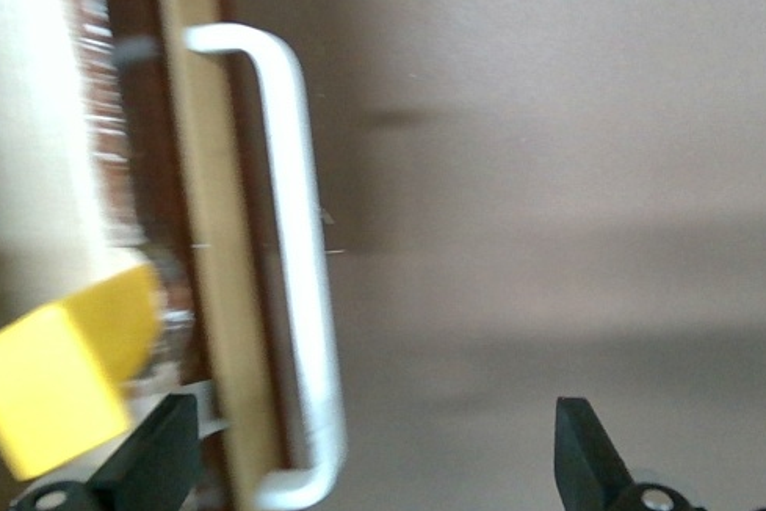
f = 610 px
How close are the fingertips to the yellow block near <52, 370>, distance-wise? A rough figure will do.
116 mm
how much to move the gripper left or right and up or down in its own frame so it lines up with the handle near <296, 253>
30 mm left and 34 mm up
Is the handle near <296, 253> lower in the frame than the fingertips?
no
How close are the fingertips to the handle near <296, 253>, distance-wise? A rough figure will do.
64 mm
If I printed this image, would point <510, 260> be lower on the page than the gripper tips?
no
